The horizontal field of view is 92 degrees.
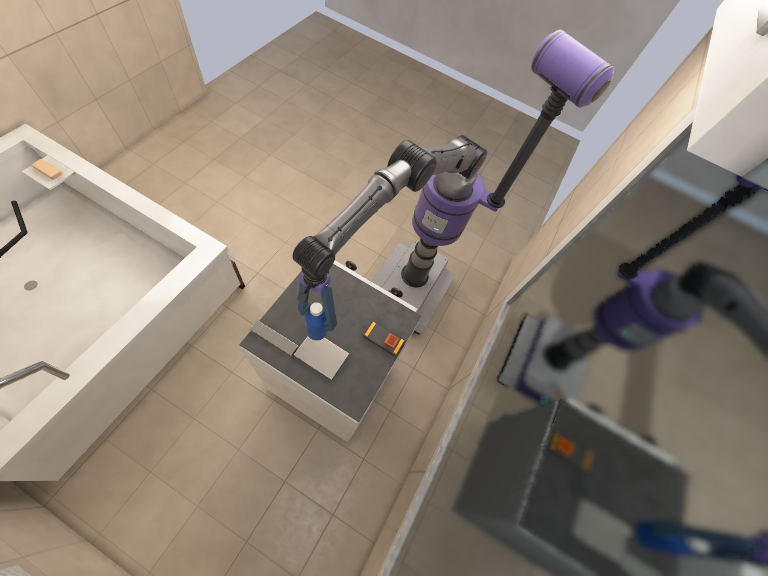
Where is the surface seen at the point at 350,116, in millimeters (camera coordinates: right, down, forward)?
(-328, -1681, 3604)

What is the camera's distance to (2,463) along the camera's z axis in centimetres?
153.1

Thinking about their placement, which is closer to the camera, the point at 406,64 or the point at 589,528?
the point at 589,528

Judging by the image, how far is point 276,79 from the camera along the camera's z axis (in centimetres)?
370.1

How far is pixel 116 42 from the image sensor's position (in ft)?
8.43

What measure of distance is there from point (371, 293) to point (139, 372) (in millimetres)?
1399

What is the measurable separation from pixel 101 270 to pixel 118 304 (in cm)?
28.5

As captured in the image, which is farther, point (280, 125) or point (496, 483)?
point (280, 125)

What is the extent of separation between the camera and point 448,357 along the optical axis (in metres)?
2.60

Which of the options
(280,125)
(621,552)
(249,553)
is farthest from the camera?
(280,125)

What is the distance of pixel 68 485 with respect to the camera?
1.97 m

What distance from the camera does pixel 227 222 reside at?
2857 millimetres

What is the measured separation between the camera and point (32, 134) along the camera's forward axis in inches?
90.96

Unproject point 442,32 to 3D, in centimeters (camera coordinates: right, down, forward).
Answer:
(63.2, -275.9, 397.2)

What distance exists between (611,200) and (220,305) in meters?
2.26

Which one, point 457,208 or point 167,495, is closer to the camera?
point 457,208

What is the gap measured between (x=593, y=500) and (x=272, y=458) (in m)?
2.00

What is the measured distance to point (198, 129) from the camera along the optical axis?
3252 millimetres

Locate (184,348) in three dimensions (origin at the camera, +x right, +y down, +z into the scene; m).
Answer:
(-1.290, 0.391, 2.379)

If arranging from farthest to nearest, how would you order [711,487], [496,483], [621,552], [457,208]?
[457,208]
[496,483]
[621,552]
[711,487]

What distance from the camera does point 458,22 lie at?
3.82 m

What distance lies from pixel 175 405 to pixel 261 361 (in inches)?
41.55

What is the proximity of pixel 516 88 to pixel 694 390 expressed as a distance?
4338mm
